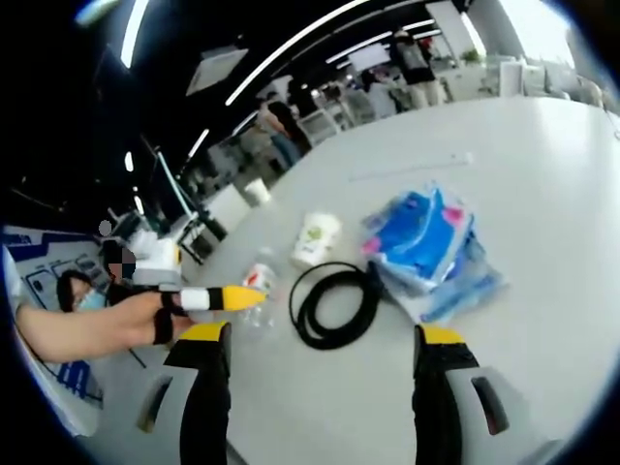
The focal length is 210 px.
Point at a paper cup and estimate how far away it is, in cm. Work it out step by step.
Pixel: (320, 234)
Endpoints: (299, 235), (332, 247)
Apparent size = sqrt((332 - 299)^2 + (247 - 235)^2) = 35 px
Physical size: about 5.0 cm
Depth = focal length * physical size / apparent size = 210 * 5.0 / 35 = 30.0 cm
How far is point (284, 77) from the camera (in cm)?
338.5
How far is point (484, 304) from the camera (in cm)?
14.6
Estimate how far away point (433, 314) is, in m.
0.155
